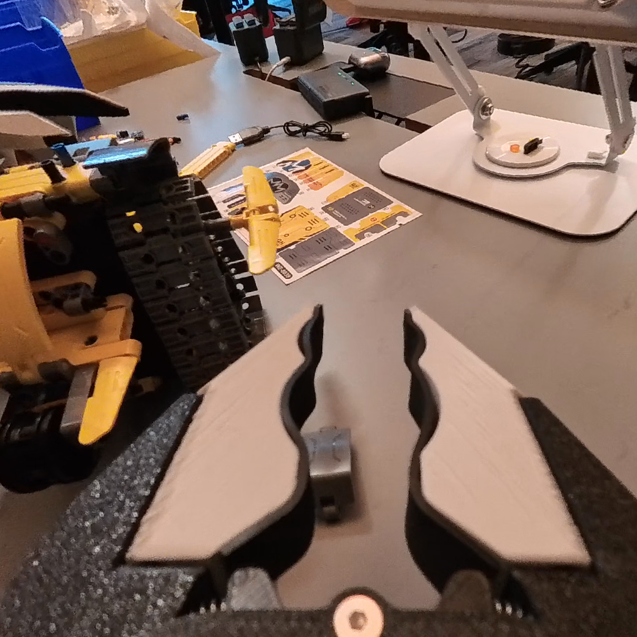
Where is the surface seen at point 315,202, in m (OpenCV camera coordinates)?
(0.003, -0.102, 0.395)

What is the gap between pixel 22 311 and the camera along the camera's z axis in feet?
0.56

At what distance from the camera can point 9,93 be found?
0.32m

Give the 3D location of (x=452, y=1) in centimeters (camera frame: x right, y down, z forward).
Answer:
(8.1, -18.2, 25.3)

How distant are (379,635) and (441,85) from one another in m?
0.62

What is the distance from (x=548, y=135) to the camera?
1.278 feet

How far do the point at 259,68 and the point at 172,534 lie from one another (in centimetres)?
79.8

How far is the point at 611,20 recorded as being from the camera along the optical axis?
0.656 feet

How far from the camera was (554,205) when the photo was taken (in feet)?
1.03

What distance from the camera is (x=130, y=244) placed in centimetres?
19.8

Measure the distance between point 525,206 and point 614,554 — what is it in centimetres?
31.4

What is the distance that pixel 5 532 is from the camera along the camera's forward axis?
21.9 cm

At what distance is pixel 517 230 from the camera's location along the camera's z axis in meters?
0.31

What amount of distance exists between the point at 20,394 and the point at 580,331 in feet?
0.90

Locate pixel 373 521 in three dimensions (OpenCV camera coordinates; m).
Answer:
(0.026, 0.091, 0.179)

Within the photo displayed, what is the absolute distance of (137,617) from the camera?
0.184ft
